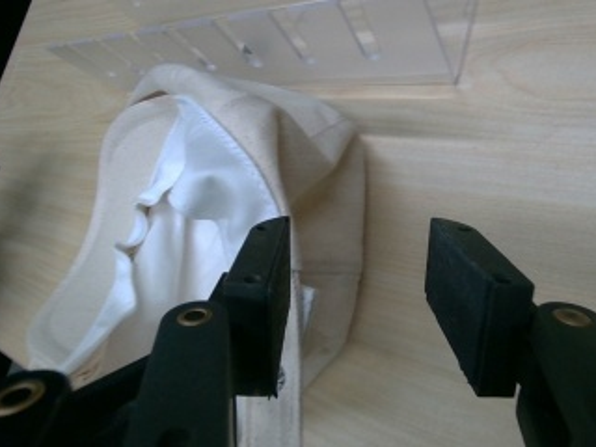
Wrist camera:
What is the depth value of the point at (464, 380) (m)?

0.170 meters

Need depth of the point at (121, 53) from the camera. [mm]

284 millimeters

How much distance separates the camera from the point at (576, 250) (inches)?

6.3 inches

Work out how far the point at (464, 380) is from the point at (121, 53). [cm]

29.0 centimeters

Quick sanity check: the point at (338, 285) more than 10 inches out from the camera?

no

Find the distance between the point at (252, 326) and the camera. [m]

0.074 meters

